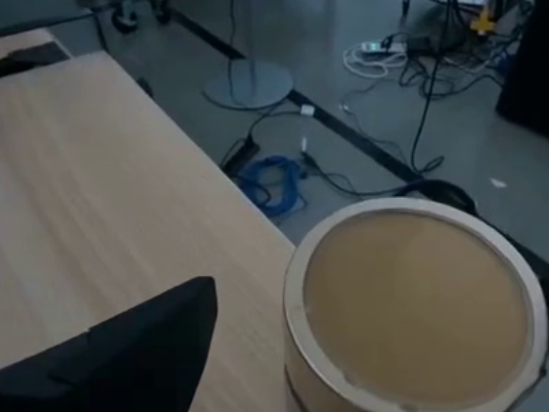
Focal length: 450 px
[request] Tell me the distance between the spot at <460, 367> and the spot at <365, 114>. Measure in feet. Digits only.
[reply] 6.1
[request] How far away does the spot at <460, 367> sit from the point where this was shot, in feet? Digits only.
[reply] 0.3
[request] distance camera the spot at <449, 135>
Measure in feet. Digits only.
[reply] 5.7
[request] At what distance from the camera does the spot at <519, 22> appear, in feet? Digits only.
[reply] 6.9
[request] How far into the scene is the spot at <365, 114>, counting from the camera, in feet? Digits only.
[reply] 6.1
